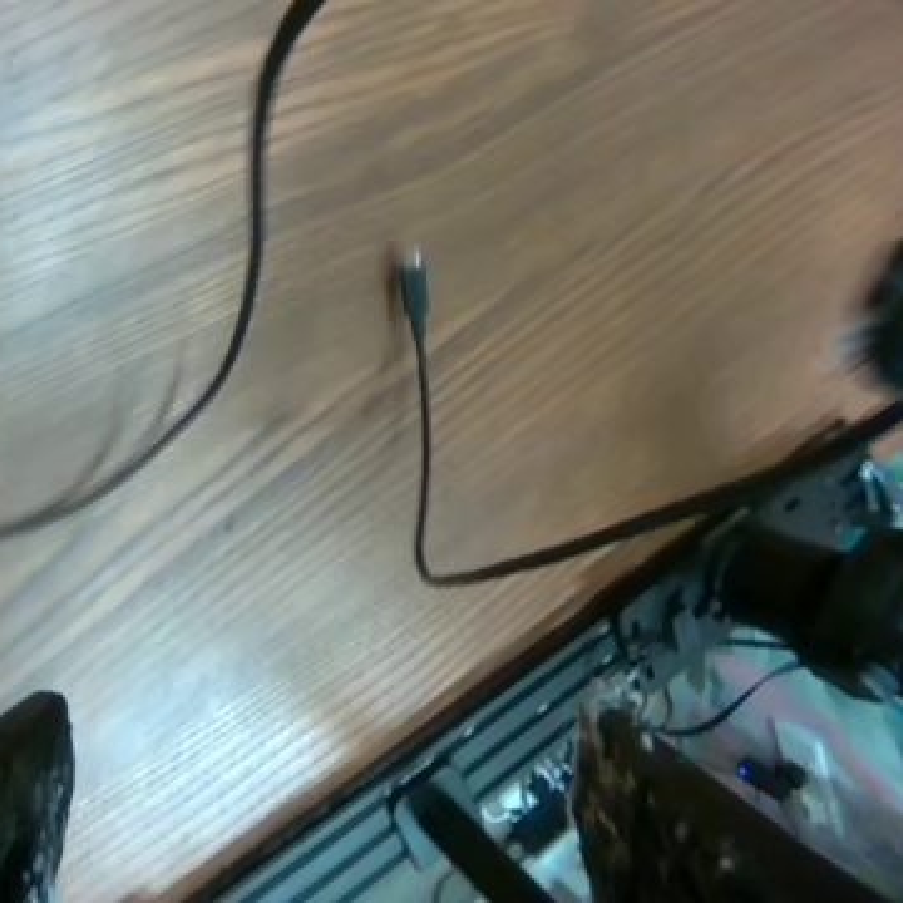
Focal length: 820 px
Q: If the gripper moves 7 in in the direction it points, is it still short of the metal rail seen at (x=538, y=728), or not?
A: Yes.
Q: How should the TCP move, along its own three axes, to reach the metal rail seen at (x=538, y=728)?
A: 4.7 in to the right; 11.4 in down; 11.5 in forward.
